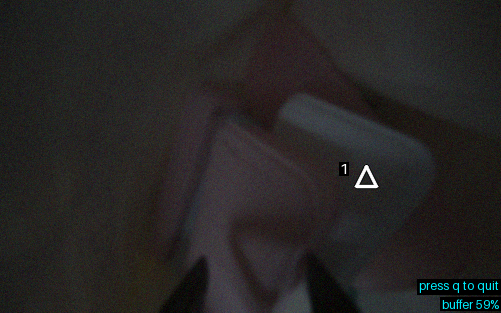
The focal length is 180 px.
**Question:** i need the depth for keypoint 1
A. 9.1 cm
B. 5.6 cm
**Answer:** A

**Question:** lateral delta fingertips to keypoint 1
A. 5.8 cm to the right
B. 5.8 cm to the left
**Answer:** A

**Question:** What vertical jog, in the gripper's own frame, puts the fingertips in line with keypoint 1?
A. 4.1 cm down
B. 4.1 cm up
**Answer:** B

